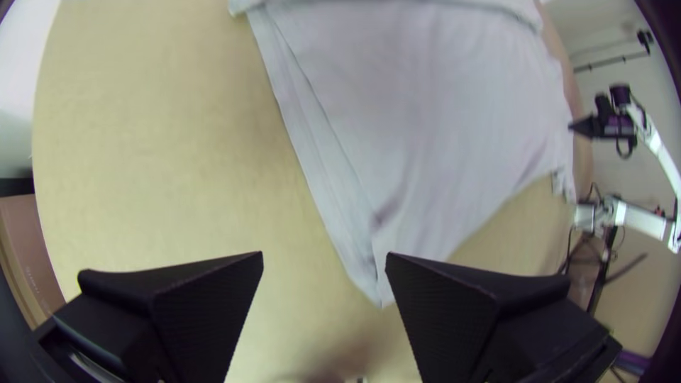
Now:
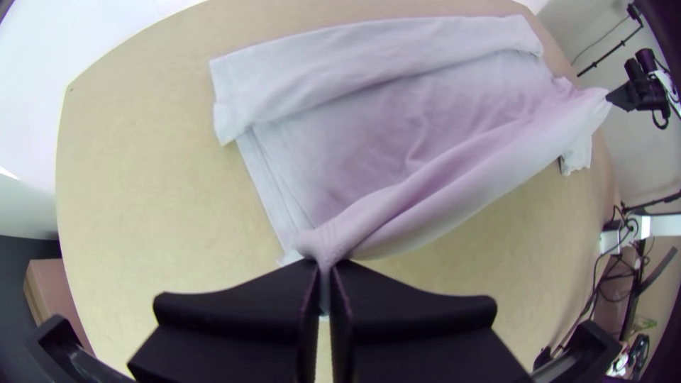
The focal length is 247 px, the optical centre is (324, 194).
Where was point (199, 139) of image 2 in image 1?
[208, 12]
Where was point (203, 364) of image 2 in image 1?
on the gripper
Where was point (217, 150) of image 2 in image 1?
[226, 20]
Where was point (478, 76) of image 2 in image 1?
[478, 21]
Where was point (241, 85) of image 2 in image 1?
out of view
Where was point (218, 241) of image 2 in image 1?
[211, 105]
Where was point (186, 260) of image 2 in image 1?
[170, 127]
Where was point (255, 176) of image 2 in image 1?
[263, 45]
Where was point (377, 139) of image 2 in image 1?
[385, 37]
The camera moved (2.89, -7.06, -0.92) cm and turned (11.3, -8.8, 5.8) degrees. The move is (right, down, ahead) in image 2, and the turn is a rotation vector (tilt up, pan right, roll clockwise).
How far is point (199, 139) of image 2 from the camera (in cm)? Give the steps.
Match in image 1: (208, 12)
Lens distortion: too large to triangulate
Depth by eye ≈ 22.1 cm
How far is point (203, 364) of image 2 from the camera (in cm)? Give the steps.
Match in image 1: it moves with the camera, so can't triangulate
Depth by eye ≈ 3.0 cm
